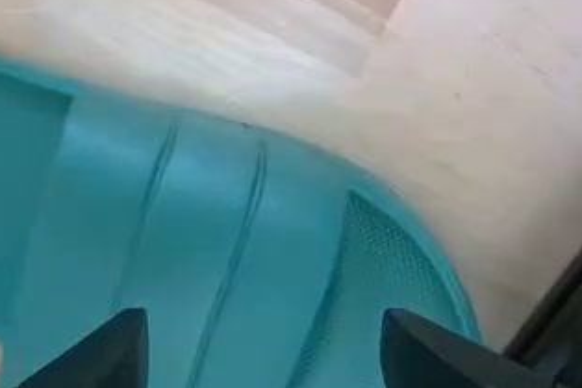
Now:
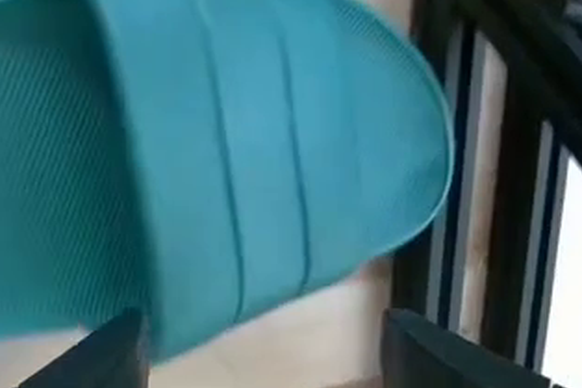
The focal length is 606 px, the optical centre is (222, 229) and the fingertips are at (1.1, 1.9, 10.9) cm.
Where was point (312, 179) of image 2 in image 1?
[219, 344]
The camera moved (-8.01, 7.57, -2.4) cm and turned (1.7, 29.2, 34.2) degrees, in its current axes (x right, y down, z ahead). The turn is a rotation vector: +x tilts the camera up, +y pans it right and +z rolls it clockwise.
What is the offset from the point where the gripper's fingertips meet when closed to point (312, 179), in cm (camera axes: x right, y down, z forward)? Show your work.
Match in image 1: (219, 344)
Lens distortion: small
With the camera's turn undone = (219, 344) rotated by (-1.7, -29.2, -34.2) degrees = (-15, 453)
Shift in x = -15 - 312 = -327 px
Pixels from centre = -15 - 222 = -237 px
Depth = (focal length * move right - pixels from centre * move ahead) / shift = (606 * (-8.01) - (-237) * (-2.4)) / (-327) = (-4854.06 - 568.8) / (-327) = -5422.86 / (-327) = 16.6 cm
Right of the camera = (x - centre x) * depth / focal length = (312 - 222) * 16.6 / 606 = 2.5 cm
Down from the camera = (y - centre y) * depth / focal length = (179 - 229) * 16.6 / 606 = -1.4 cm
Offset = (right, down, depth) - fingertips = (2.5, -1.4, 16.6) - (1.1, 1.9, 10.9) = (1.4, -3.3, 5.7) cm
If I closed now, would that point be between the fingertips? no
